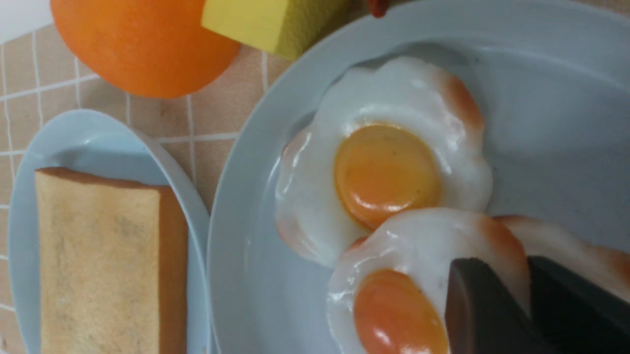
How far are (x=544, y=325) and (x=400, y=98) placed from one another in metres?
0.075

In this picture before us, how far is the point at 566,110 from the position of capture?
0.124 m

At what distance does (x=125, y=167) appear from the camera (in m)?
0.239

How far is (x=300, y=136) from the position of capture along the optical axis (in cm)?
16.5

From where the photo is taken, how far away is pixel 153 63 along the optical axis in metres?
0.164

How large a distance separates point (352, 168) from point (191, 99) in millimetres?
100

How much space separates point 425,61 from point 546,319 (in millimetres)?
80

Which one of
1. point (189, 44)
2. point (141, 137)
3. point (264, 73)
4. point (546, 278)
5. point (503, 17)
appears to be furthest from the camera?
point (141, 137)

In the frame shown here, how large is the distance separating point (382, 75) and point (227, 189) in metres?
0.076

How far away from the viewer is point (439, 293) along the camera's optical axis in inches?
4.29

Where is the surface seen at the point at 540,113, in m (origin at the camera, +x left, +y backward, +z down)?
(-0.061, -0.127, -0.020)

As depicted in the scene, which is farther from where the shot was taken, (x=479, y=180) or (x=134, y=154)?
(x=134, y=154)

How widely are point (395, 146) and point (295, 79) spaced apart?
41 millimetres

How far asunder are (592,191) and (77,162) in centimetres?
25.9

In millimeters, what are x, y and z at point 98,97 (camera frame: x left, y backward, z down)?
(128, -254, -50)

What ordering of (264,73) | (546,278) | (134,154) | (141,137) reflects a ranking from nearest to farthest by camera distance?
1. (546,278)
2. (264,73)
3. (141,137)
4. (134,154)

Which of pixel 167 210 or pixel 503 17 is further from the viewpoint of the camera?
pixel 167 210

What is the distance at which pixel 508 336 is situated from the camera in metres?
0.084

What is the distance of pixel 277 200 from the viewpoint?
6.94 inches

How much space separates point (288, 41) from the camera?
14.3 centimetres

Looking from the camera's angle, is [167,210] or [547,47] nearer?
[547,47]

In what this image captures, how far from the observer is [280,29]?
13.8 centimetres

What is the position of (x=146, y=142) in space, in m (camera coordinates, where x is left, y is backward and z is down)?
(0.081, -0.204, -0.019)
